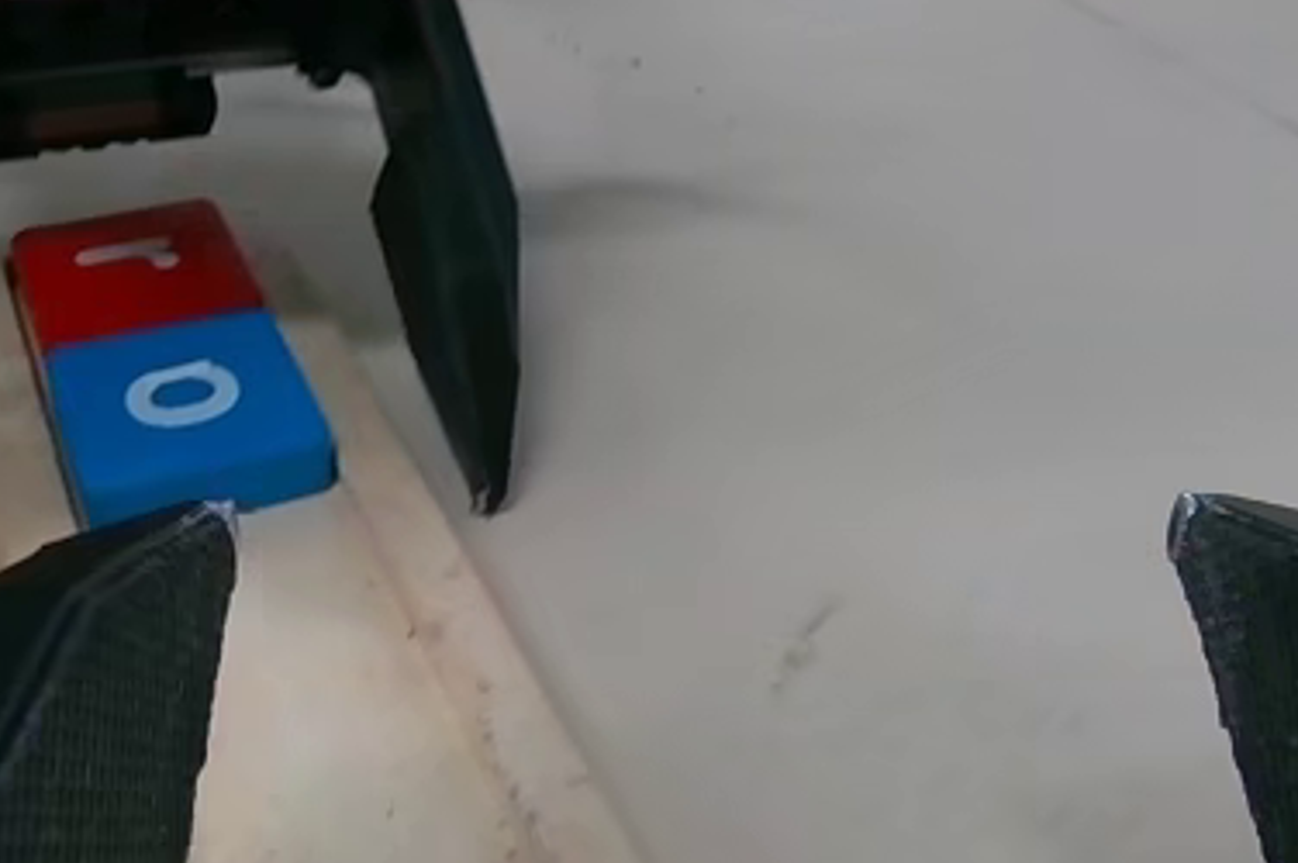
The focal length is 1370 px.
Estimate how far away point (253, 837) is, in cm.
13.9
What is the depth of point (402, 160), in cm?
19.5
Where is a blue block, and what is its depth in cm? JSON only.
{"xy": [184, 412], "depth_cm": 17.8}
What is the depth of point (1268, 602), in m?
0.089
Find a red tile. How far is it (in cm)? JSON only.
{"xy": [146, 267], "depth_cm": 20.1}
